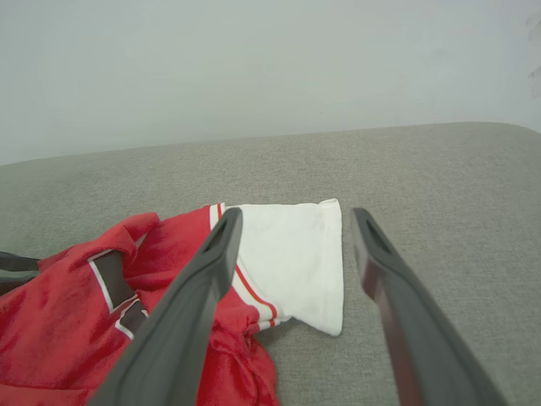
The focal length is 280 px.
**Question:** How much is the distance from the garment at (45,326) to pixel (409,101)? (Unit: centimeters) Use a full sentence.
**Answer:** Between the garment at (45,326) and pixel (409,101), the distance is 64.0 centimeters.

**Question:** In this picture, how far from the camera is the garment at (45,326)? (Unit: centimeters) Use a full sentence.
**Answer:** The distance between the lens and the garment at (45,326) is 18.7 centimeters.

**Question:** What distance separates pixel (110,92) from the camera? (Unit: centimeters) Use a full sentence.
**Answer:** The distance from the camera to pixel (110,92) is 61.7 centimeters.

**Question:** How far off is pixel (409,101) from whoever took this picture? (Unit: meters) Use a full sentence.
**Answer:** The distance between the lens and pixel (409,101) is 0.547 meters.

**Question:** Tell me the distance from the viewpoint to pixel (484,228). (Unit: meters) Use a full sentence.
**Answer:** Pixel (484,228) lies at roughly 0.240 meters from the camera.

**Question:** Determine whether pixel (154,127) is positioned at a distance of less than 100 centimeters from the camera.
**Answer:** Yes.

